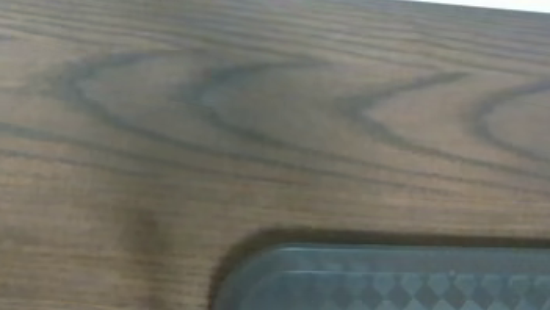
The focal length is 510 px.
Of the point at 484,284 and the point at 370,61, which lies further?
the point at 370,61

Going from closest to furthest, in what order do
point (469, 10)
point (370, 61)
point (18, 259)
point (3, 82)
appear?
point (18, 259) < point (3, 82) < point (370, 61) < point (469, 10)

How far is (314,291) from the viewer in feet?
0.99

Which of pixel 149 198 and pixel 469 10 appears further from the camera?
pixel 469 10

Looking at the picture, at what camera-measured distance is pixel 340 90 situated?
14.63 inches

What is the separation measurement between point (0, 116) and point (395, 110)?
0.27 metres

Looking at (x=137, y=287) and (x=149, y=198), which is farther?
(x=149, y=198)

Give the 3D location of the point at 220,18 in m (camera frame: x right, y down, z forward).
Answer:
(-0.042, -0.101, 0.380)

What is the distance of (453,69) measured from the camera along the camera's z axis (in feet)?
1.31

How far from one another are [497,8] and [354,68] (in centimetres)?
14.0

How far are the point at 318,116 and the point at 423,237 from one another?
4.13 inches

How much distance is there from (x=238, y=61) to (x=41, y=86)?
0.14 m

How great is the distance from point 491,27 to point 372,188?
0.18m

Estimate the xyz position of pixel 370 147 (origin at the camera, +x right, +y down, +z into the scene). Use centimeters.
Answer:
(6.3, -0.4, 35.6)

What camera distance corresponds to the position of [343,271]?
12.29 inches

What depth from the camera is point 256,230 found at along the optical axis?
315 mm

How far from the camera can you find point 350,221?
1.083 feet

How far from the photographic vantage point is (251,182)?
328 millimetres

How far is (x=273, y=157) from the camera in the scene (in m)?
0.34

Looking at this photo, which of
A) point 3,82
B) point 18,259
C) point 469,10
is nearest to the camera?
point 18,259

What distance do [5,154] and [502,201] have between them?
327 millimetres

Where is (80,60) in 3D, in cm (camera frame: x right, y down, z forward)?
(-13.5, -6.6, 34.3)

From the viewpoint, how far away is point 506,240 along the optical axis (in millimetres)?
346
